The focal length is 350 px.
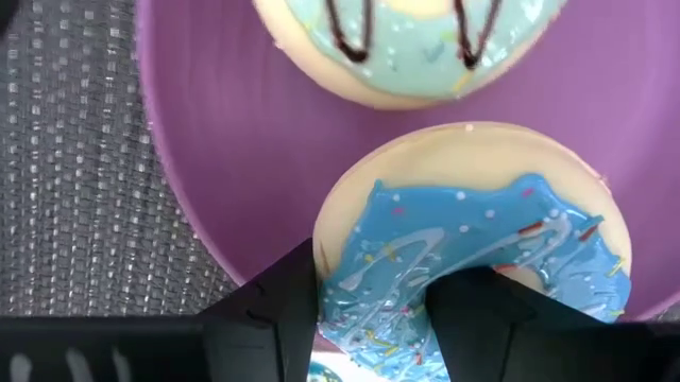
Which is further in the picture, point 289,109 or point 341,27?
point 289,109

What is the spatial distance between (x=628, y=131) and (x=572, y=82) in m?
0.027

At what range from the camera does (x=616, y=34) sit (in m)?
0.106

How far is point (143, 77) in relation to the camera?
92 millimetres

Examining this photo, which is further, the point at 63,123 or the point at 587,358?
the point at 63,123

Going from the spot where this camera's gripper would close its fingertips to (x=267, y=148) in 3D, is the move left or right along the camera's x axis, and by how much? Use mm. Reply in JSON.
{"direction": "left", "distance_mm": 34}

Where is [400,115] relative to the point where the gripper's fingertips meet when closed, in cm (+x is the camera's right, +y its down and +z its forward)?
(0.9, -4.5, 0.3)

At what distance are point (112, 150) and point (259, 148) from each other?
0.175 ft

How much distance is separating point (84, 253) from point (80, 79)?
0.065m

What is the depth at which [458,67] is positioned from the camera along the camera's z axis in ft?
0.275

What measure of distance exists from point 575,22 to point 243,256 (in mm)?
126

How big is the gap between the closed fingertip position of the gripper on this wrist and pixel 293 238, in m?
0.028

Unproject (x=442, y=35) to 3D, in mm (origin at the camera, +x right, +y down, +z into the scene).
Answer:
(23, -37, 79)

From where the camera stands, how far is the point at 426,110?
0.370 feet

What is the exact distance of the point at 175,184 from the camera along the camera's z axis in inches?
3.84

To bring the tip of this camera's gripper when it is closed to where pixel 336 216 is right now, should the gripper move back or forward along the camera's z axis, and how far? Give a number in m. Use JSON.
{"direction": "back", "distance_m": 0.027}

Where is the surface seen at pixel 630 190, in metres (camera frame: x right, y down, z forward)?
(0.101, -0.001, 0.120)

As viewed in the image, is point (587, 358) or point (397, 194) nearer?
point (587, 358)

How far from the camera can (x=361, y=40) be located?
7.8 cm

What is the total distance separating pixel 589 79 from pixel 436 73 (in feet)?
0.208

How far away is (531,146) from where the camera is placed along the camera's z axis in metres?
0.074

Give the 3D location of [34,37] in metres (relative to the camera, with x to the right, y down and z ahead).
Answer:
(-0.094, -0.048, 0.105)

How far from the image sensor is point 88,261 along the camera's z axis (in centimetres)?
13.2

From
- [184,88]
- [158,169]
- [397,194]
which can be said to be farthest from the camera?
[158,169]

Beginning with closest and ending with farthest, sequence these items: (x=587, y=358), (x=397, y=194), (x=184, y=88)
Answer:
(x=587, y=358) → (x=397, y=194) → (x=184, y=88)

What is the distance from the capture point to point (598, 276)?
83mm

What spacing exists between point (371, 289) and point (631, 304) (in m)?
0.096
